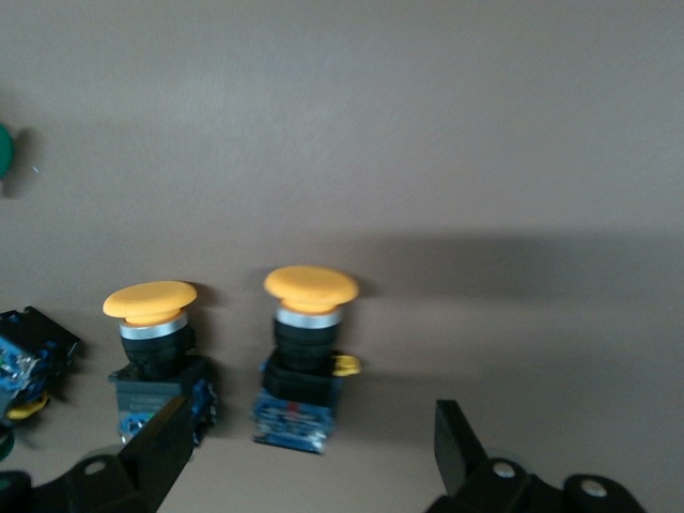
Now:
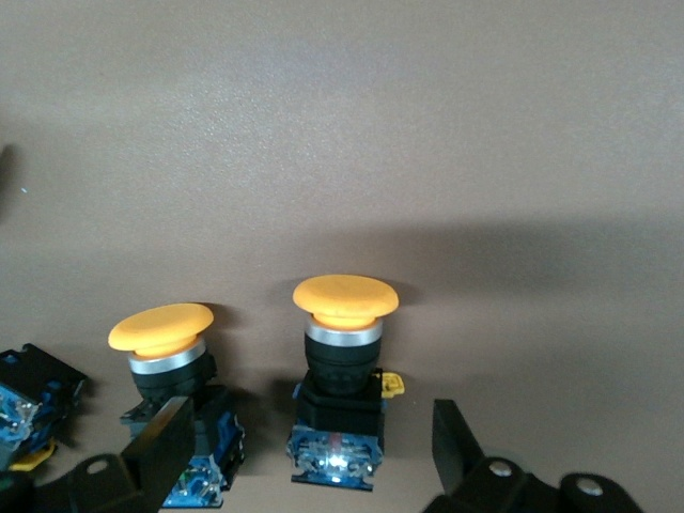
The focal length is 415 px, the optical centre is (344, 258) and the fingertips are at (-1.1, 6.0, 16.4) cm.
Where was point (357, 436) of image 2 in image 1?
[312, 406]
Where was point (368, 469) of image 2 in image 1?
[319, 435]
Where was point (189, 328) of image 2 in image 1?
[174, 303]
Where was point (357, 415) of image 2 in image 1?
[313, 388]
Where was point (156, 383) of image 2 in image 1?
[142, 347]
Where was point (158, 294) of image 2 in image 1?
[149, 271]
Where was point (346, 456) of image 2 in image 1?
[301, 423]
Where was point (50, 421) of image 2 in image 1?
[45, 376]
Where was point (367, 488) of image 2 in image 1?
[317, 452]
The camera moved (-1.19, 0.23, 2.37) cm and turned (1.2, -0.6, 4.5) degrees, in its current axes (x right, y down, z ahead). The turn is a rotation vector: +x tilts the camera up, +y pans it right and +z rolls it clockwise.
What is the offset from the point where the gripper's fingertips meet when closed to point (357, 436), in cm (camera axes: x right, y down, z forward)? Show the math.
In image 1: (312, 406)
Lens distortion: small
With the camera's turn undone = (312, 406) rotated by (-1.2, 0.6, -4.5) degrees = (328, 418)
Disparity in x = 328 - 357 = -29 px
Pixels from centre = 328 - 344 = -16 px
Depth = (focal length · move right - pixels from centre · move ahead) / disparity = (415 · (-1.19) - (-16) · 2.37) / (-29) = (-493.85 - (-37.92)) / (-29) = -455.93 / (-29) = 15.7 cm
Right of the camera = (x - centre x) · depth / focal length = (357 - 344) · 15.7 / 415 = 0.5 cm
Down from the camera = (y - centre y) · depth / focal length = (436 - 258) · 15.7 / 415 = 6.7 cm
From the fingertips = (right, down, depth) - fingertips = (0.5, 6.7, 15.7) - (-1.1, 6.0, 16.4) = (1.6, 0.7, -0.7) cm
Between the fingers? yes
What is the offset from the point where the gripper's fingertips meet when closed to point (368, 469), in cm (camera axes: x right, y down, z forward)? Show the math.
In image 1: (319, 435)
Lens distortion: small
With the camera's turn undone = (319, 435) rotated by (-1.2, 0.6, -4.5) degrees = (338, 447)
Disparity in x = 338 - 368 = -30 px
Pixels from centre = 338 - 344 = -6 px
Depth = (focal length · move right - pixels from centre · move ahead) / disparity = (415 · (-1.19) - (-6) · 2.37) / (-30) = (-493.85 - (-14.22)) / (-30) = -479.63 / (-30) = 16.0 cm
Right of the camera = (x - centre x) · depth / focal length = (368 - 344) · 16.0 / 415 = 0.9 cm
Down from the camera = (y - centre y) · depth / focal length = (469 - 258) · 16.0 / 415 = 8.1 cm
From the fingertips = (right, down, depth) - fingertips = (0.9, 8.1, 16.0) - (-1.1, 6.0, 16.4) = (2.0, 2.1, -0.4) cm
Between the fingers? no
